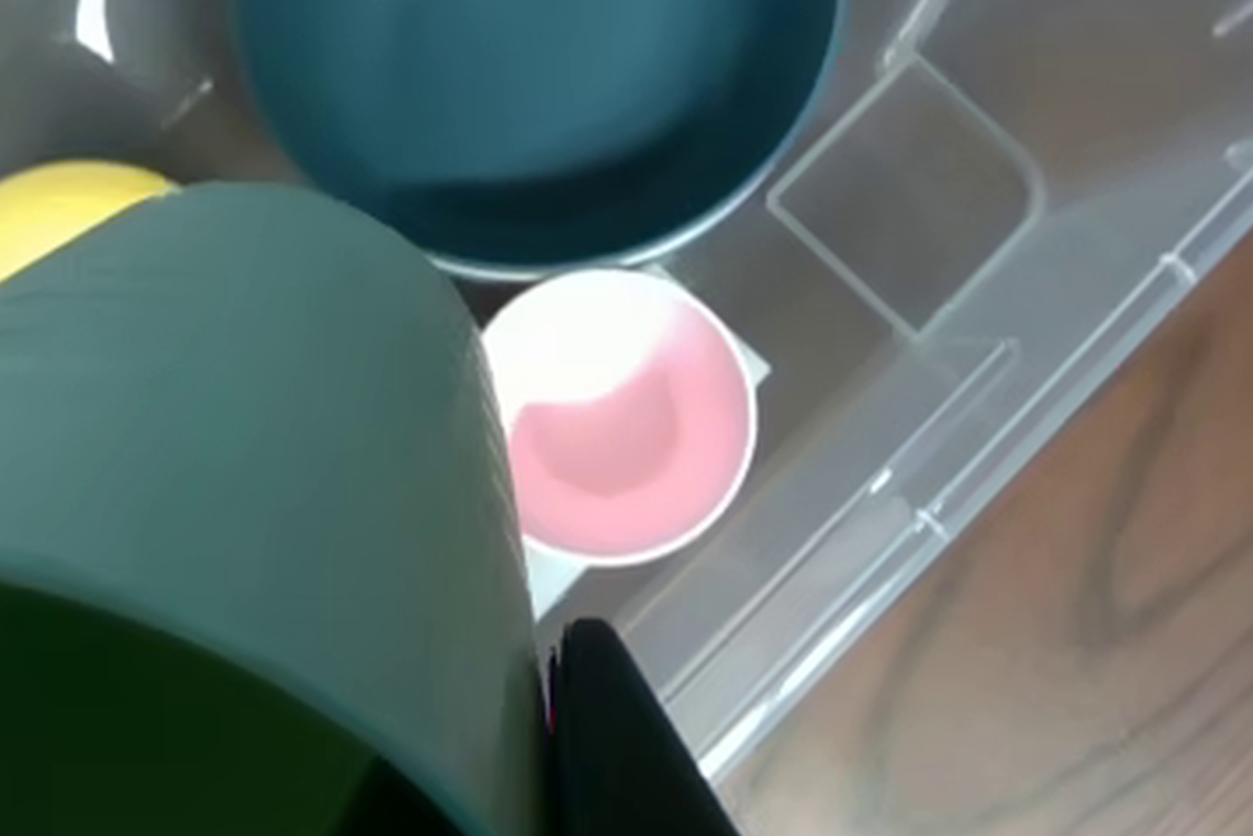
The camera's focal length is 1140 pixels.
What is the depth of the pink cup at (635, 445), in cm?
28.7
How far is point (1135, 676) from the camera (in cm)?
36.2
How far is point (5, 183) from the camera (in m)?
0.333
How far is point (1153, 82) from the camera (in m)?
0.320
